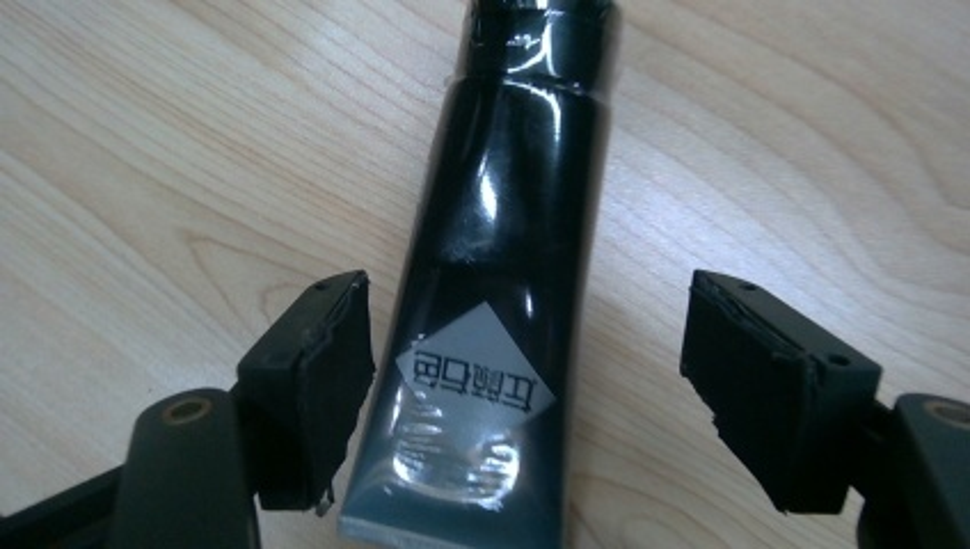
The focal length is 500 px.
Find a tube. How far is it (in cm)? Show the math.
Location: (458, 470)
Endpoints: (408, 263), (583, 282)
Apparent span = √((583 − 408)² + (282 − 263)²) = 176 px
Real span ≈ 3.7 cm
Distance from the camera = focal length × real span / apparent span = 500 × 3.7 / 176 = 10.5 cm
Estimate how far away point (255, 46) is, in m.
0.147
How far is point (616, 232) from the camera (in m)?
0.138
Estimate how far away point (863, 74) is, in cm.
13.5
